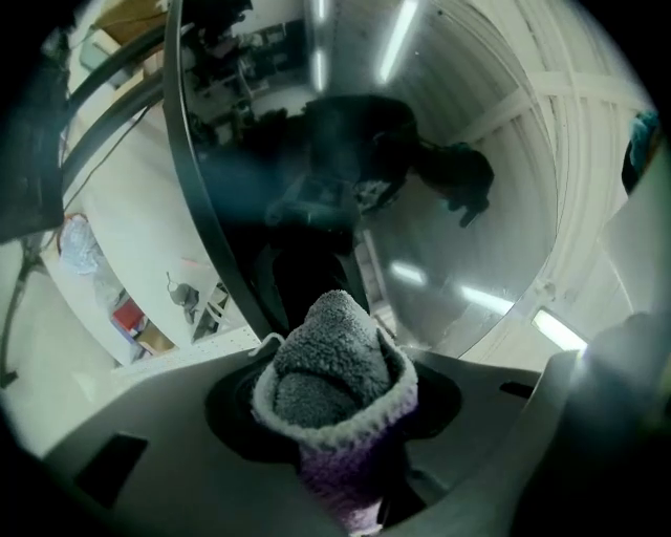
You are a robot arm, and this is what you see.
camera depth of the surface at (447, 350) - 5.4 inches
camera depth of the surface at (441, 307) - 4.5 inches
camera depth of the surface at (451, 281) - 4.3 inches
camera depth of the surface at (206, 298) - 22.4 inches
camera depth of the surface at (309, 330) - 3.0 inches
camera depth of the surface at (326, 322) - 3.3 inches
